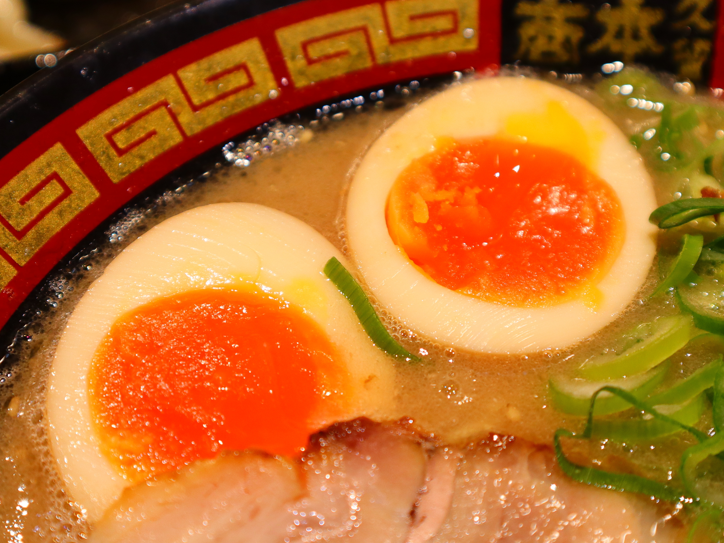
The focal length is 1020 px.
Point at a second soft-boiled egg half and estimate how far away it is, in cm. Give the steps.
Position in the image: (207, 352)
Opposite edges: (48, 427), (336, 290)
Apparent size = √((336 - 48)² + (427 - 290)²) = 319 px
Physical size ≈ 4.3 cm
Distance from the camera = focal length · physical size / apparent size = 1020 · 4.3 / 319 = 13.7 cm
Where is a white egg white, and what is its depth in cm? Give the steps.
Position in the image: (194, 268)
Opposite edges: (45, 404), (334, 248)
Apparent size = √((334 - 45)² + (404 - 248)²) = 328 px
Physical size ≈ 4.5 cm
Distance from the camera = focal length · physical size / apparent size = 1020 · 4.5 / 328 = 14.0 cm
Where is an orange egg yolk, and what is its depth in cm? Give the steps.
Position in the image: (211, 381)
Opposite edges: (91, 398), (342, 361)
Apparent size = √((342 - 91)² + (398 - 361)²) = 254 px
Physical size ≈ 3.3 cm
Distance from the camera = focal length · physical size / apparent size = 1020 · 3.3 / 254 = 13.3 cm
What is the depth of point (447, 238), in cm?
14.7
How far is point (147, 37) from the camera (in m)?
0.14
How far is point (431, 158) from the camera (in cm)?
15.4
